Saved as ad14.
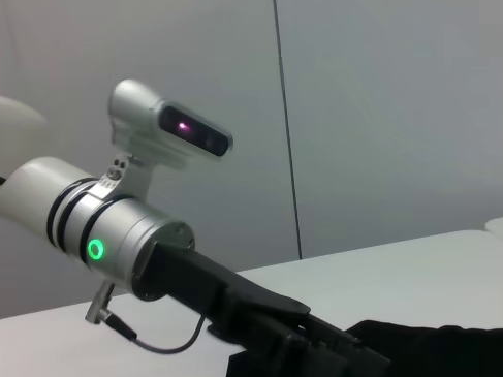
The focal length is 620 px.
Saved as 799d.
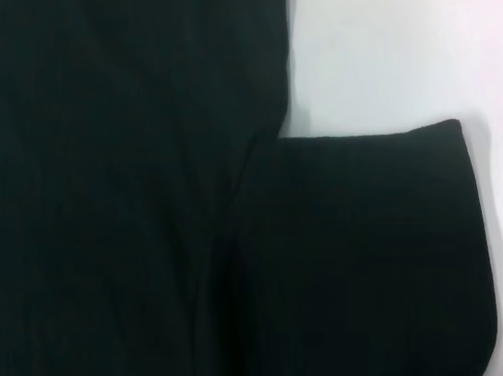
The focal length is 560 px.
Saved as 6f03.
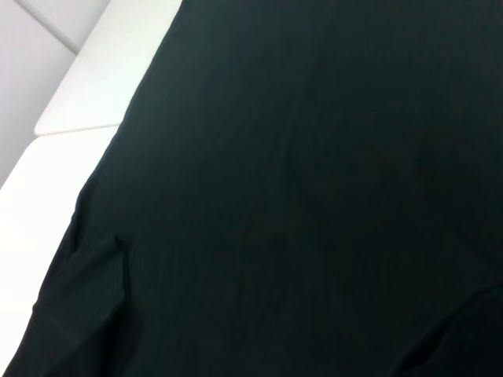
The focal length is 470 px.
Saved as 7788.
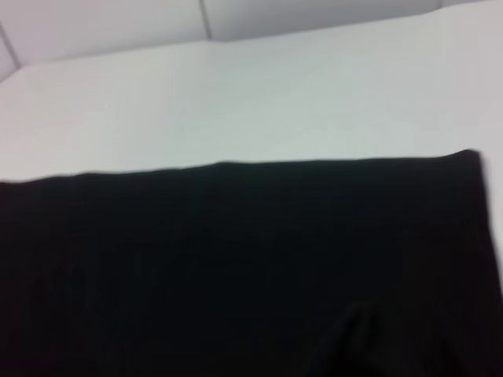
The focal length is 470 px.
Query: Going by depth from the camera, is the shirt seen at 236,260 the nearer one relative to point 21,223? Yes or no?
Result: Yes
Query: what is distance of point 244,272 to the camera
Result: Approx. 372 millimeters
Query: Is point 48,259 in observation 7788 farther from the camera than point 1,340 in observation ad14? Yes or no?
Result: No
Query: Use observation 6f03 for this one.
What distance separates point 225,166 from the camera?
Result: Approx. 431 millimeters
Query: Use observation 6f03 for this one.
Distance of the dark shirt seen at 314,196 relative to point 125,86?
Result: Approx. 396 millimeters
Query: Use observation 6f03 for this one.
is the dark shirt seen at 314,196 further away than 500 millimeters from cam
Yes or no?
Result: No
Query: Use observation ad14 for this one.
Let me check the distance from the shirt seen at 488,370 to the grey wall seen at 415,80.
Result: Approx. 440 millimeters
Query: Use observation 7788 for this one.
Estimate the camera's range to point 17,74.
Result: Approx. 939 millimeters
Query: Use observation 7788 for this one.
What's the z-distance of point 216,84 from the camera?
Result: Approx. 698 millimeters
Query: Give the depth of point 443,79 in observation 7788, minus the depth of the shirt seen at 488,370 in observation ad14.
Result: 93 millimeters
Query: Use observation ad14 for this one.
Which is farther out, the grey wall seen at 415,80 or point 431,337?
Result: The grey wall seen at 415,80
